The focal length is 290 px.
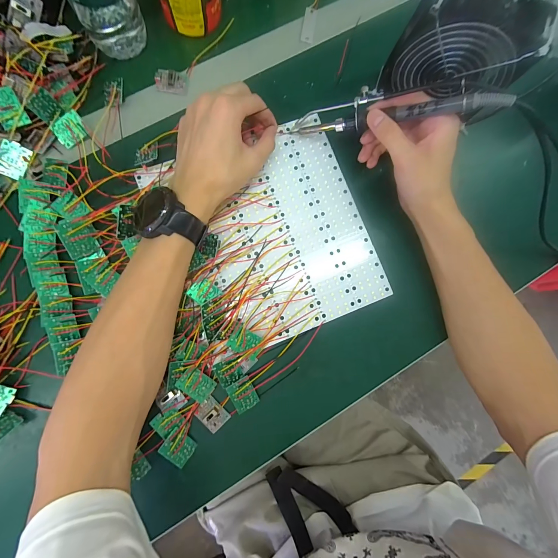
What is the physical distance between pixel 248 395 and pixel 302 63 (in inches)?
15.84

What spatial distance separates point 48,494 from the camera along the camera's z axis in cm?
21.3

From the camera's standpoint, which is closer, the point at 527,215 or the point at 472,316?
the point at 472,316

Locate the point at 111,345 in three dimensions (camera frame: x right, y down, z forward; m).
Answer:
(-0.137, 0.054, 0.232)

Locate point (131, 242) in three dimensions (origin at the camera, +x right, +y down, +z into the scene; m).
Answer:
(-0.148, -0.036, 0.286)

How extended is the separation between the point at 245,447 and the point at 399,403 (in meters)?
0.96

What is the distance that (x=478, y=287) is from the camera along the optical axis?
11.95 inches

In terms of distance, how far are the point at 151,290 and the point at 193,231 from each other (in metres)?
0.07

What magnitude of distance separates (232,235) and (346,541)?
0.37 meters

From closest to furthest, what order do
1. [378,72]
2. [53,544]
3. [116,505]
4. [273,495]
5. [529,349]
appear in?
[53,544]
[116,505]
[529,349]
[378,72]
[273,495]

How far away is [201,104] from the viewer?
26.1 cm

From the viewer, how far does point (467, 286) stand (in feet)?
1.01

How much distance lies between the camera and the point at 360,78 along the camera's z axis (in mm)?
362

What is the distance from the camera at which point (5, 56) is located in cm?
28.0

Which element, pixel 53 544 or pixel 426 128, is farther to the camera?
pixel 426 128

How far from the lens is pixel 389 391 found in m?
1.08

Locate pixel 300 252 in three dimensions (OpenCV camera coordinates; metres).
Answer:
(0.025, -0.030, 0.334)

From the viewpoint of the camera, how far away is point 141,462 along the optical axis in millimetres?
292

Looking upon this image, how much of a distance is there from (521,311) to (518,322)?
1.4 centimetres

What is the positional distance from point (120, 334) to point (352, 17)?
470 mm

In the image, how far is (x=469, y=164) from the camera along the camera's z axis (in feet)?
1.42

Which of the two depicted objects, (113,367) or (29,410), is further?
(29,410)

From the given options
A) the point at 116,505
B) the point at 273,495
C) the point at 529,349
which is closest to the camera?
the point at 116,505
